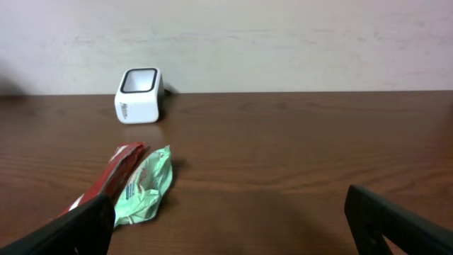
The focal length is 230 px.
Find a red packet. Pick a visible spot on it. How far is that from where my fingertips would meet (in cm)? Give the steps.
Where the fingertips would meet: pixel (223, 210), depth ≈ 9.5 cm
Red packet: pixel (114, 176), depth ≈ 31.3 cm
Forward = object depth - fingertip depth = 31.3 - 9.5 = 21.8 cm
Right of the fingertips ≈ -15.0 cm
Down from the fingertips ≈ 3.4 cm
Distance = √(forward² + right² + down²) = √(21.8² + (-15.0)² + 3.4²) = 26.7 cm
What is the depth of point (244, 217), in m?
0.280
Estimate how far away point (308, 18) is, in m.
0.503
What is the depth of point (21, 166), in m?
0.385
